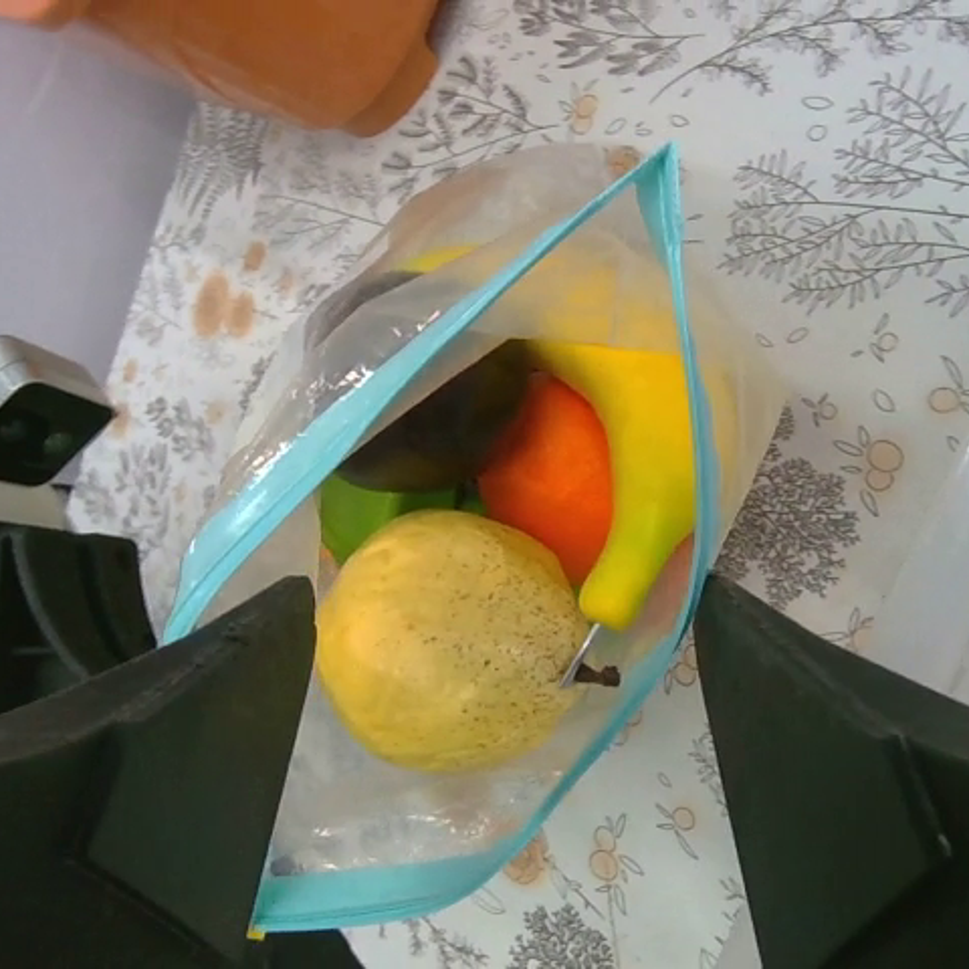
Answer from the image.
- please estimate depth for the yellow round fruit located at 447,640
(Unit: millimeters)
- roughly 189 mm
